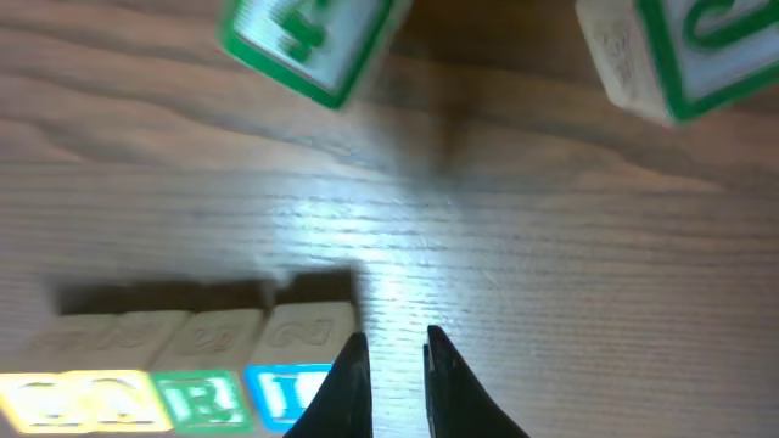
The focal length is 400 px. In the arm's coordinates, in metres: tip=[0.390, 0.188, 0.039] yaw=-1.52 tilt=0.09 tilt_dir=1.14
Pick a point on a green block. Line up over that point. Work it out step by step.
Green block: at (201, 396)
Going straight down, the gripper lands at: (396, 269)
Gap right in the image ~ -0.060 m
Gap up in the image ~ -0.033 m
Image right, in the arm's axes = (cos(yaw), sin(yaw)) = (cos(-1.52), sin(-1.52)) = (0.051, -0.999)
Image up, in the arm's axes = (-sin(yaw), cos(yaw)) = (0.999, 0.051)
Move = gap right * image right + gap up * image up = -0.060 * (0.051, -0.999) + (-0.033) * (0.999, 0.051) = (-0.036, 0.058) m
Goal = tip + move = (0.390, 0.188) + (-0.036, 0.058) = (0.354, 0.246) m
Length of the move = sqrt((-0.036)**2 + 0.058**2) = 0.068 m
Already lined up (within 0.02 m)? 0.068 >= 0.02, so no
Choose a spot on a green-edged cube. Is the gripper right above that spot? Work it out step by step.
Green-edged cube: at (309, 41)
Going straight down, the gripper lands at: (396, 269)
Gap right in the image ~ -0.016 m
Gap up in the image ~ 0.071 m
Image right, in the arm's axes = (cos(yaw), sin(yaw)) = (cos(-1.52), sin(-1.52)) = (0.051, -0.999)
Image up, in the arm's axes = (-sin(yaw), cos(yaw)) = (0.999, 0.051)
Move = gap right * image right + gap up * image up = -0.016 * (0.051, -0.999) + 0.071 * (0.999, 0.051) = (0.070, 0.020) m
Goal = tip + move = (0.390, 0.188) + (0.070, 0.020) = (0.460, 0.208) m
Length of the move = sqrt(0.070**2 + 0.020**2) = 0.073 m
Lined up (within 0.02 m)? 0.073 >= 0.02, so no
